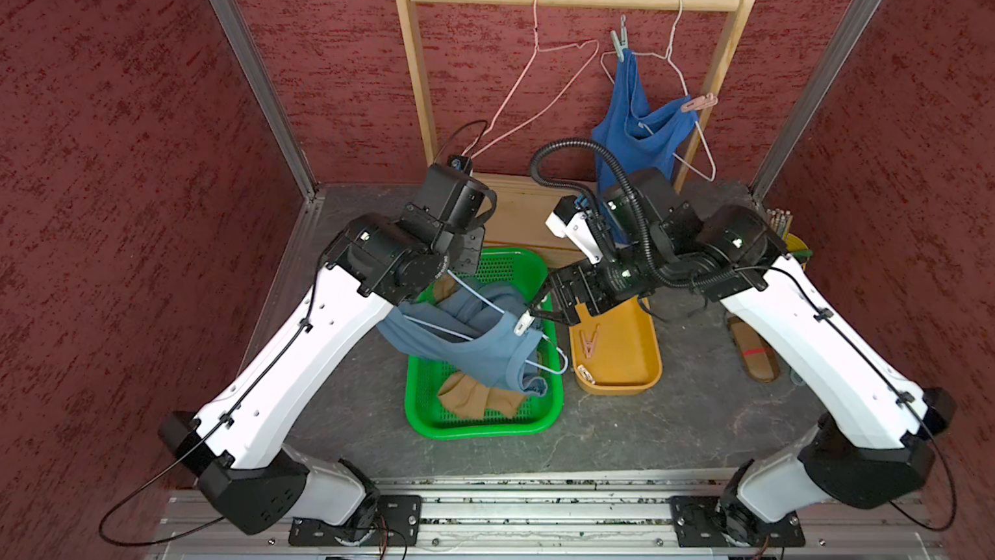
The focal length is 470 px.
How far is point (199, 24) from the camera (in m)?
0.844
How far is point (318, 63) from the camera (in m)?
0.995
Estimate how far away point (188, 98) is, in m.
0.809
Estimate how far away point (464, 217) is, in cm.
50.4
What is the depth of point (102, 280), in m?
0.637
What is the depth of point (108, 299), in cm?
64.9
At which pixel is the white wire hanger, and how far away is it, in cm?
(712, 178), 74.4 cm
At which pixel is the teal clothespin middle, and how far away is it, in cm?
(621, 47), 86.6 cm
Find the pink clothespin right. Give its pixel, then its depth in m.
(701, 102), 0.727 m
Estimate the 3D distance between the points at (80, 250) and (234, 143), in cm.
39.0
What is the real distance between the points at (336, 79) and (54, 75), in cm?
50.6
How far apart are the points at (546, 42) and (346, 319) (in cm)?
73.1
